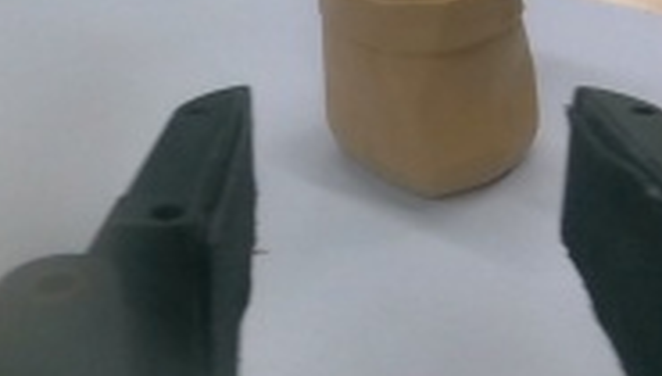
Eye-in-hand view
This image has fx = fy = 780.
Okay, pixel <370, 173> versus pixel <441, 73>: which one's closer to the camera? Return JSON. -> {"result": "pixel <441, 73>"}
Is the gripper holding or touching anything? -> No, its jaws are open and not holding or touching anything.
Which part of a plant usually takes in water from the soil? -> The roots
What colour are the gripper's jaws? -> Dark grey or black
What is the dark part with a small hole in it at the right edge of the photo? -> One of the gripper's jaws
